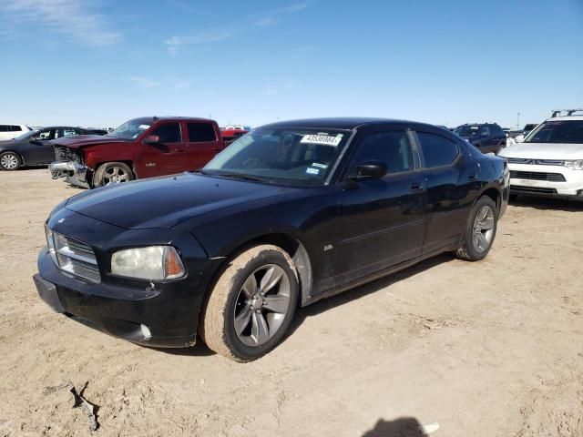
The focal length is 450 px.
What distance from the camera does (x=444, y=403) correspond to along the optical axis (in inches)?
103

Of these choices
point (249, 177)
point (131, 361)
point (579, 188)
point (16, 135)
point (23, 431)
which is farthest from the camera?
point (16, 135)

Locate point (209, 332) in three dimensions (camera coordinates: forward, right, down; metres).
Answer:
(2.80, -0.51, 0.71)

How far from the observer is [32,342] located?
3189 mm

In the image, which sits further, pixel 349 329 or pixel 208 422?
pixel 349 329

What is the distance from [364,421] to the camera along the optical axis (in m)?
2.45

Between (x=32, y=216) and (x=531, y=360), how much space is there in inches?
298

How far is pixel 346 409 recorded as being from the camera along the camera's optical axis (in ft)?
8.36

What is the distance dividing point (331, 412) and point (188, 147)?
889cm

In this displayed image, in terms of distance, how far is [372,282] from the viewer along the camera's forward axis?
452cm

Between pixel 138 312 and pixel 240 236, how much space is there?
74cm

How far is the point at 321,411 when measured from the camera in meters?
2.53

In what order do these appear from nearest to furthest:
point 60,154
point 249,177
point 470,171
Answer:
point 249,177
point 470,171
point 60,154

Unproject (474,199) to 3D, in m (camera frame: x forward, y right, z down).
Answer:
(4.92, 1.99, -0.20)

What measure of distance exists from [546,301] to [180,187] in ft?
11.1

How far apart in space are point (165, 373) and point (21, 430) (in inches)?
32.0

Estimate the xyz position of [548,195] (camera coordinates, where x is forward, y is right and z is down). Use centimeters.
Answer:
(838, 479, -43)

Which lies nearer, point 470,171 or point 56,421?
point 56,421

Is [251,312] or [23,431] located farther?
[251,312]

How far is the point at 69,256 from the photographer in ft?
9.54

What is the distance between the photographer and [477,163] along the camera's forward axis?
504 centimetres

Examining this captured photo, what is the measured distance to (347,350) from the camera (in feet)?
10.5

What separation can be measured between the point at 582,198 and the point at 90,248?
8.37 metres
